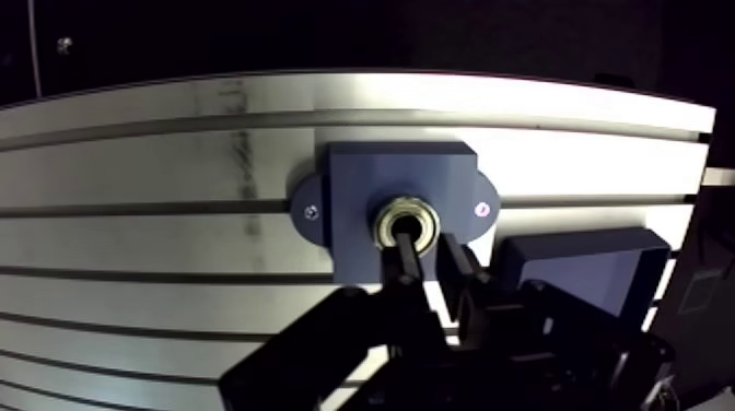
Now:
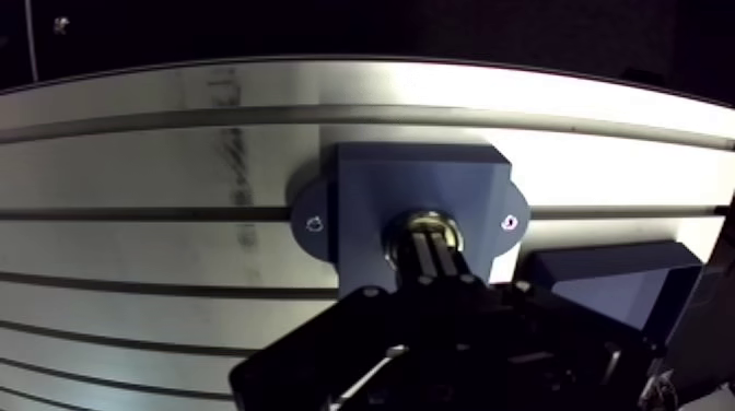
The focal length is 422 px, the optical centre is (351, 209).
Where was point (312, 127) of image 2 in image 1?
[308, 129]
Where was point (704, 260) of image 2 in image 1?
[675, 247]
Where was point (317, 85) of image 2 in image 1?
[313, 94]
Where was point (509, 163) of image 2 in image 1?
[476, 155]
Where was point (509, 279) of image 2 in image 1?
[487, 263]
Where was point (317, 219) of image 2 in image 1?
[313, 208]
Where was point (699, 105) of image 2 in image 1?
[660, 101]
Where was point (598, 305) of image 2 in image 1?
[573, 288]
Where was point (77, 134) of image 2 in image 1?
[98, 138]
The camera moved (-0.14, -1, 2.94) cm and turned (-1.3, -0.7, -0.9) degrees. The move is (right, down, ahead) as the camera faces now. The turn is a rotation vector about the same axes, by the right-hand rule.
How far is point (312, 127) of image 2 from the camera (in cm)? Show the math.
Match in image 1: (308, 129)
Lens distortion: small
Corrected for the turn = (308, 129) rotated by (1.3, 0.7, 0.9) degrees = (314, 119)
Shift in y = 119 − 127 = -8 px, too small to triangulate
Depth by eye ≈ 18.6 cm
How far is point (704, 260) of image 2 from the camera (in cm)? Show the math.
Match in image 1: (675, 247)
Lens distortion: too large to triangulate
Depth by eye ≈ 23.5 cm
